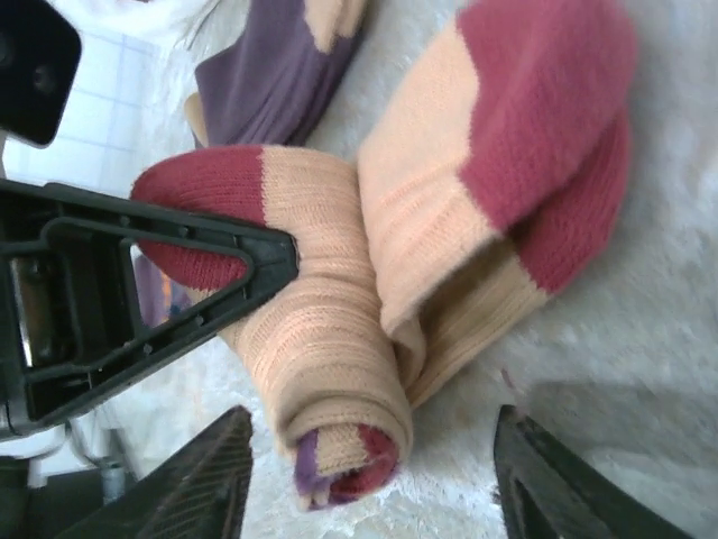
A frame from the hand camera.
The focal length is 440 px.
* **point (341, 336) depth value:** 11 cm.
* **measured depth of point (230, 496):** 8 cm.
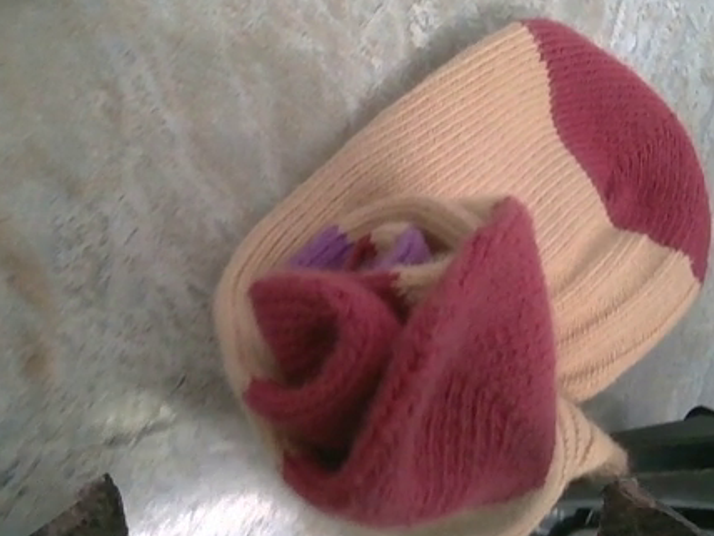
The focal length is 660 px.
* **point (257, 14) depth value:** 12 cm.
* **measured depth of point (231, 349):** 11 cm.
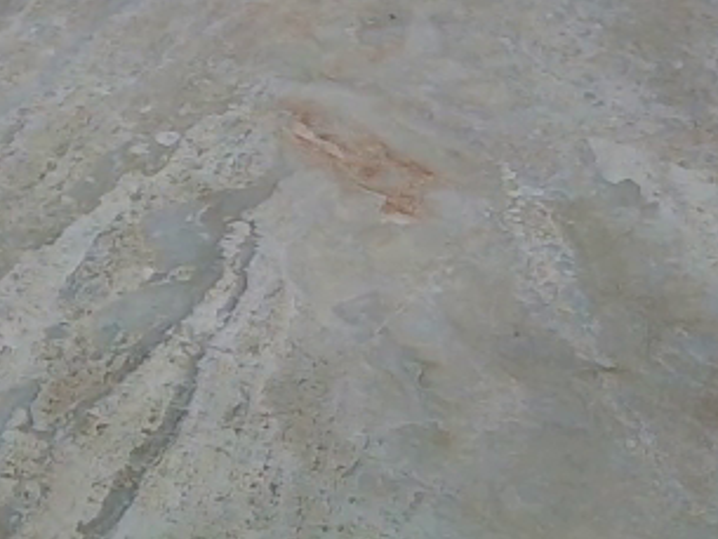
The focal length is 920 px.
* **point (450, 22) depth value:** 27 cm.
* **measured depth of point (434, 436):** 17 cm.
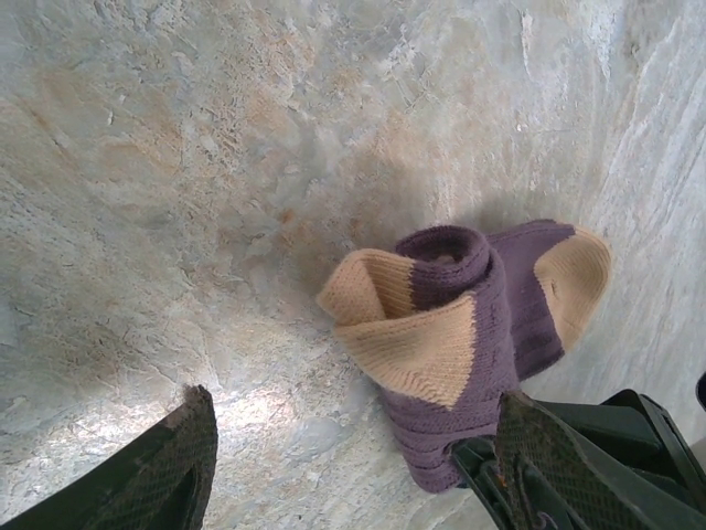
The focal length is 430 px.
* **point (195, 276) depth value:** 12 cm.
* **measured depth of point (78, 178):** 10 cm.
